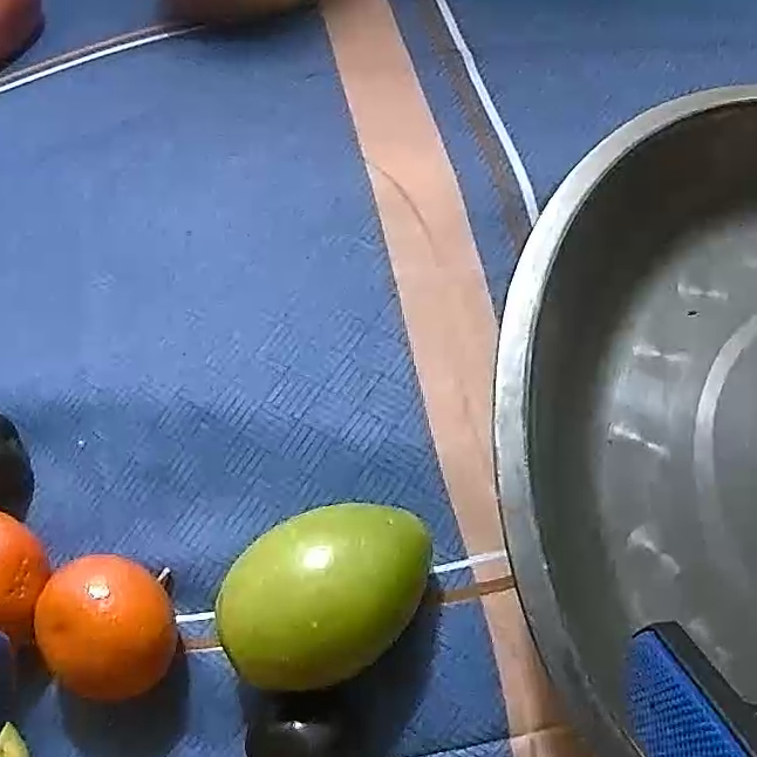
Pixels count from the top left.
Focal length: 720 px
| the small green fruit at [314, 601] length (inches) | 2.1 |
